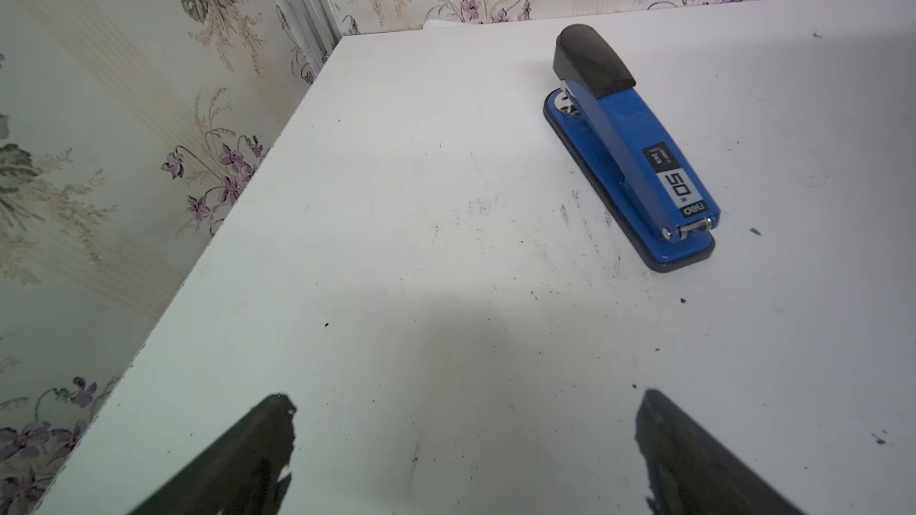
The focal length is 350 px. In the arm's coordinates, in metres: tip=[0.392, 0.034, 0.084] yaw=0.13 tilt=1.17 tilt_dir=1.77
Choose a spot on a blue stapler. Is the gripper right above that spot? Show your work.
Blue stapler: at (637, 169)
Spot straight below the gripper: (494, 452)
Gap right in the image ≈ 0.084 m
Gap up in the image ≈ 0.109 m
Image right, in the arm's axes = (cos(yaw), sin(yaw)) = (cos(0.13), sin(0.13)) = (0.992, 0.130)
Image up, in the arm's axes = (-sin(yaw), cos(yaw)) = (-0.130, 0.992)
Move = gap right × image right + gap up × image up = 0.084 × (0.992, 0.130) + 0.109 × (-0.130, 0.992) = (0.069, 0.119) m
Target = tip + move = (0.392, 0.034) + (0.069, 0.119) = (0.461, 0.153) m
Distance to move = √(0.069² + 0.119²) = 0.138 m
Lined up (within 0.02 m)? 0.138 ≥ 0.02, so no
